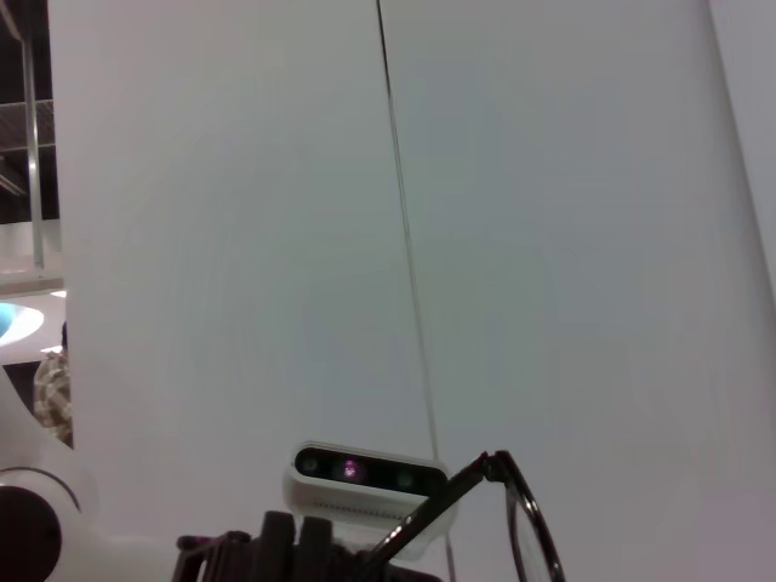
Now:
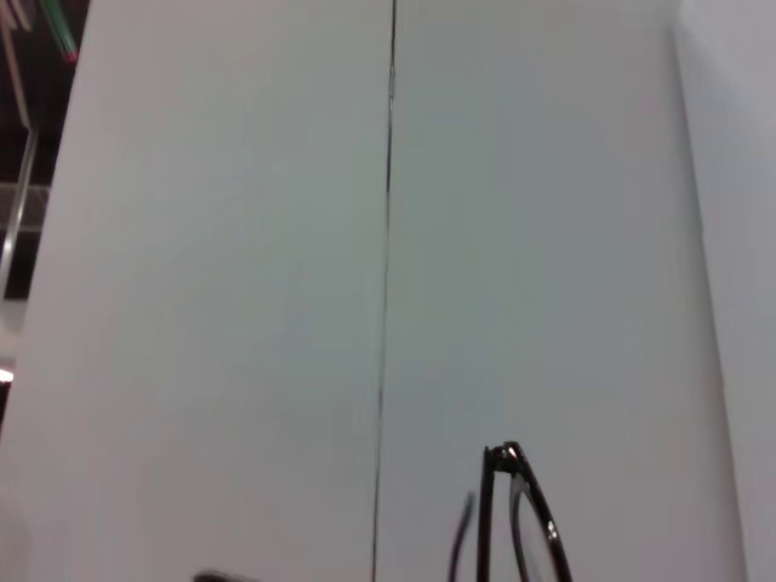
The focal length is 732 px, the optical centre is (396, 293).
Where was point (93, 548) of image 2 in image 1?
[172, 447]
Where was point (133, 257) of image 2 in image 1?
[147, 173]
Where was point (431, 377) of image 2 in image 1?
[455, 245]
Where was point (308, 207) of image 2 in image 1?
[307, 93]
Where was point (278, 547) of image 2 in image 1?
[337, 422]
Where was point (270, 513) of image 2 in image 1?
[325, 394]
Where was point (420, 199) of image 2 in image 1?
[418, 63]
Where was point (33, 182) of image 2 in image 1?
[39, 97]
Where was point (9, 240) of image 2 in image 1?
[32, 159]
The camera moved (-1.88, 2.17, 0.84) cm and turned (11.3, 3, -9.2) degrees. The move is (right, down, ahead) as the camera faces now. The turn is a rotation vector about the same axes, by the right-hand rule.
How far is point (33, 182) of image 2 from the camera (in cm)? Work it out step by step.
Same point in image 1: (39, 97)
Lens distortion: small
Corrected for the turn = (39, 97) rotated by (-11.3, -3, 9.2) degrees = (30, 186)
Parallax in y = 186 − 182 = 4 px, too small to triangulate
Estimated depth ≈ 353.3 cm
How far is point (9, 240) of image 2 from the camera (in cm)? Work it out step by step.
Same point in image 1: (32, 159)
Lens distortion: small
Corrected for the turn = (32, 159) rotated by (-11.3, -3, 9.2) degrees = (7, 243)
Parallax in y = 243 − 240 = 3 px, too small to triangulate
Estimated depth ≈ 346.3 cm
